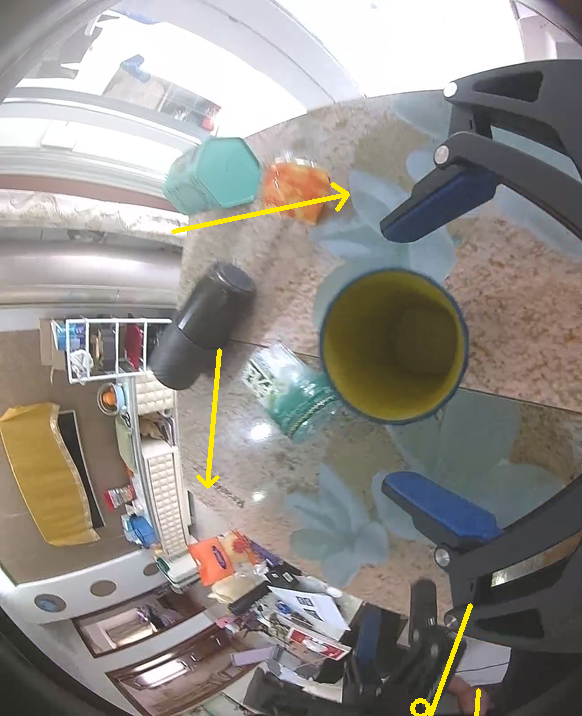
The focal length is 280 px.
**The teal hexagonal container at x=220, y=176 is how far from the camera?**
The camera is separated from the teal hexagonal container at x=220, y=176 by 26.9 cm.

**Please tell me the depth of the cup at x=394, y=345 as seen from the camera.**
Judging by eye, the cup at x=394, y=345 is 23.5 cm from the camera.

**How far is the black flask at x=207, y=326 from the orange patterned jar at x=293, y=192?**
From the black flask at x=207, y=326 to the orange patterned jar at x=293, y=192 it is 17.3 cm.

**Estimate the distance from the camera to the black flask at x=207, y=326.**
From the lens, the black flask at x=207, y=326 is about 30.0 cm away.

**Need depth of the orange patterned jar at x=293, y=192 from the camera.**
Relative to the camera, the orange patterned jar at x=293, y=192 sits at a depth of 22.3 cm.

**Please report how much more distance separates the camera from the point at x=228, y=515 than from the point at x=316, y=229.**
The depth of the point at x=228, y=515 minus the depth of the point at x=316, y=229 comes out to 13.7 cm.

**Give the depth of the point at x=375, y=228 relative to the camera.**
From the viewpoint of this photo, the point at x=375, y=228 is 23.8 cm away.

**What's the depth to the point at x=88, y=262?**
Relative to the camera, the point at x=88, y=262 sits at a depth of 103.0 cm.

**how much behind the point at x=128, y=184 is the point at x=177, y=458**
The point at x=177, y=458 sits deeper in the scene than the point at x=128, y=184, by 80.9 cm.

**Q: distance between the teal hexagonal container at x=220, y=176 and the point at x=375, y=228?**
In the real scene, the teal hexagonal container at x=220, y=176 and the point at x=375, y=228 are separated by 19.6 cm, point to point.

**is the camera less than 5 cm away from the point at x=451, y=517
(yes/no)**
No

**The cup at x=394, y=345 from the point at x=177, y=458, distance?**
The distance separating the cup at x=394, y=345 and the point at x=177, y=458 is roughly 205.9 cm.

